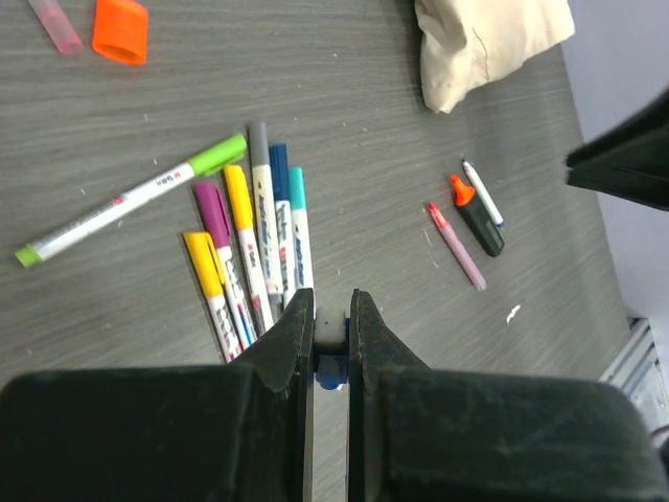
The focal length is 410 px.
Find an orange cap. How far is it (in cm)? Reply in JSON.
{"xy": [121, 20], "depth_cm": 22.6}
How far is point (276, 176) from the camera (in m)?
0.279
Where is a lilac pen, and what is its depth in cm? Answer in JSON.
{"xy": [444, 227], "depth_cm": 37.8}
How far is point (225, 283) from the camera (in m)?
0.254
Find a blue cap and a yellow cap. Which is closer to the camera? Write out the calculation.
Blue cap: at (277, 151), depth ≈ 28.1 cm
Yellow cap: at (199, 241), depth ≈ 24.4 cm
Depths: 24.4 < 28.1
Closer: yellow cap
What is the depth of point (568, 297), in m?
0.517
